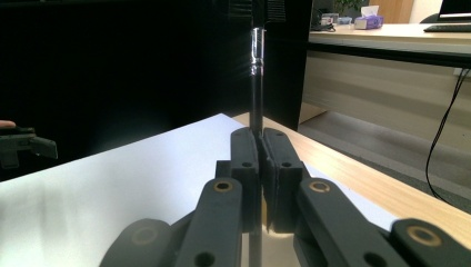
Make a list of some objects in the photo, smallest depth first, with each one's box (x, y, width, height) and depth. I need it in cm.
- black keyboard: [424, 24, 47, 8], 118.1 cm
- purple tissue box: [354, 16, 29, 14], 144.4 cm

